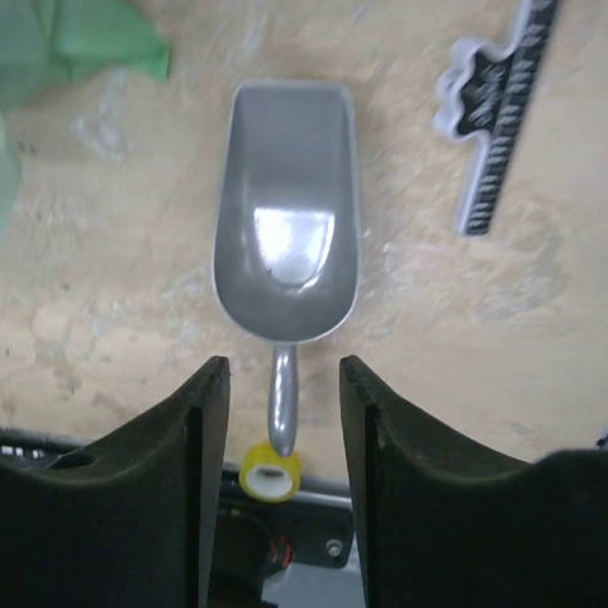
Input: Moving the long white plastic clip away from the photo's centre by pulling: which side is the puller on, right or left?
Output: right
Input: Quick one, camera's view: which side of the long white plastic clip is farther from the gripper, left or right?
Output: right
